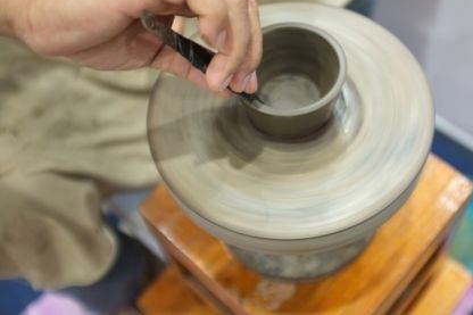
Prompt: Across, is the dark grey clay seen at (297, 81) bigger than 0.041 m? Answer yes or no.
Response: Yes

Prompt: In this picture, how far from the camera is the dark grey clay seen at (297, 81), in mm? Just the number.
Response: 839

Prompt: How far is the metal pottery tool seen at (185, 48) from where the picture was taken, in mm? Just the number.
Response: 730

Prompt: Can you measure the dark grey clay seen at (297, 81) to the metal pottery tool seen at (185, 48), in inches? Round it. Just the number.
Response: 6

